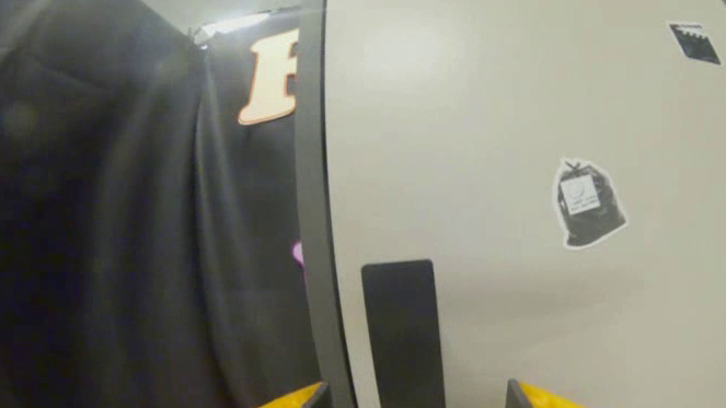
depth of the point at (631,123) About 163 mm.
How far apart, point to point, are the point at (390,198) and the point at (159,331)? About 689 mm.
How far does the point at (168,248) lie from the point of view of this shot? About 697 mm.
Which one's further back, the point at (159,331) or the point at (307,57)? The point at (159,331).
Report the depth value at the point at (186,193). About 754 mm.
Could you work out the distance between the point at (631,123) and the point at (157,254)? About 804 mm.
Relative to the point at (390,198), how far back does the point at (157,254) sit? About 481 mm.
